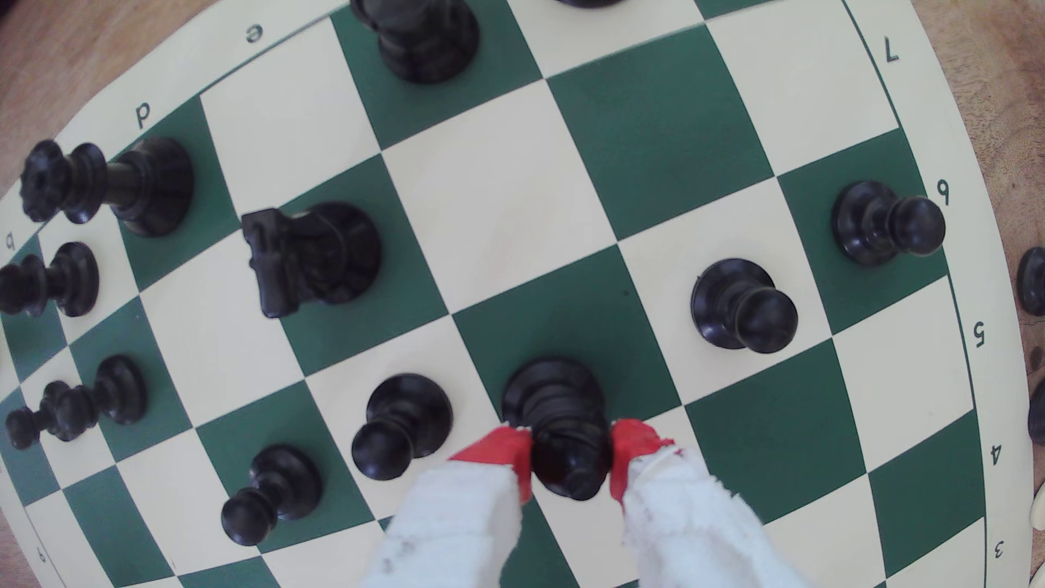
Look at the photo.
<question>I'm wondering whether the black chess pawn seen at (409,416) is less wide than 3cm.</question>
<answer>Yes.</answer>
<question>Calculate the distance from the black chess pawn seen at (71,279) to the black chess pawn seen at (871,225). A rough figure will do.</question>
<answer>The distance is about 19cm.</answer>
